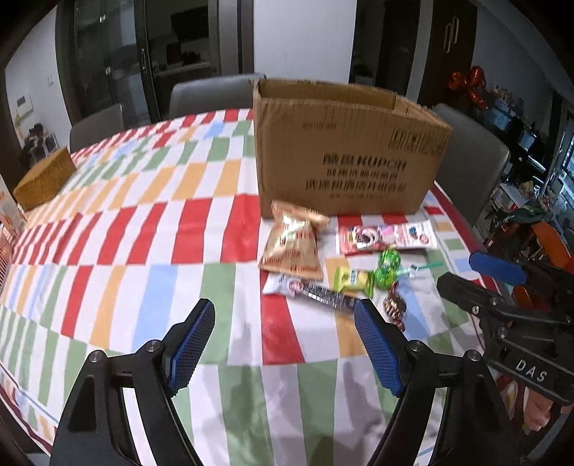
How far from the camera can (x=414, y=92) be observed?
1.715 metres

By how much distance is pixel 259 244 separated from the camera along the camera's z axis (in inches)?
10.00

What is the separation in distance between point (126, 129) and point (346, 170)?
82.1 centimetres

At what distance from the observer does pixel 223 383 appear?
158mm

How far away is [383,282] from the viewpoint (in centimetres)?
20.5

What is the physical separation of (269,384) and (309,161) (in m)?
0.213

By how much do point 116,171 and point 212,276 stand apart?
0.399 metres

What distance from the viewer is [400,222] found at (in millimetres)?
284

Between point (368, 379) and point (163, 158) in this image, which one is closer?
point (368, 379)

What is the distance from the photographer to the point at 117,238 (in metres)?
0.254

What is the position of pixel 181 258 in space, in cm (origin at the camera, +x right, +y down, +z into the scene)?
(-12.0, 1.8, 23.8)

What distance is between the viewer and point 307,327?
19.4 centimetres

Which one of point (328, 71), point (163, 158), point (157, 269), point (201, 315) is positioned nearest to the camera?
point (201, 315)

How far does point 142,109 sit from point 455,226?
188.5 cm

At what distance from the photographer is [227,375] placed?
0.162 meters

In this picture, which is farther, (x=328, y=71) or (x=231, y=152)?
(x=328, y=71)

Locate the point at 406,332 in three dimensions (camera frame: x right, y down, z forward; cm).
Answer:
(12.5, 9.1, 18.6)
